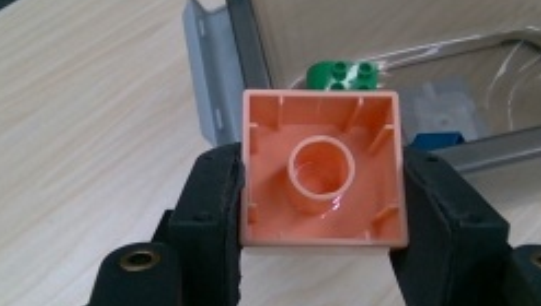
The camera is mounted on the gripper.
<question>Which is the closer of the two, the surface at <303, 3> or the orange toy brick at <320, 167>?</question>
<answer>The orange toy brick at <320, 167> is closest.</answer>
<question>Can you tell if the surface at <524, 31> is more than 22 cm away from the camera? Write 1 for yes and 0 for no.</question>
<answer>1</answer>
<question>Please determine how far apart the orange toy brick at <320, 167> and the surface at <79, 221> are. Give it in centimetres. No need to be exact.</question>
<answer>Somewhere around 24 cm.</answer>
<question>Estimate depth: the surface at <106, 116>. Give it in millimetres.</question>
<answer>About 342 mm.</answer>
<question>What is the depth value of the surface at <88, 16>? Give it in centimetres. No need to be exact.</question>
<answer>It's 39 cm away.</answer>
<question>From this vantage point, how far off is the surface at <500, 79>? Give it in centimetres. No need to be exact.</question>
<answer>Somewhere near 32 cm.</answer>
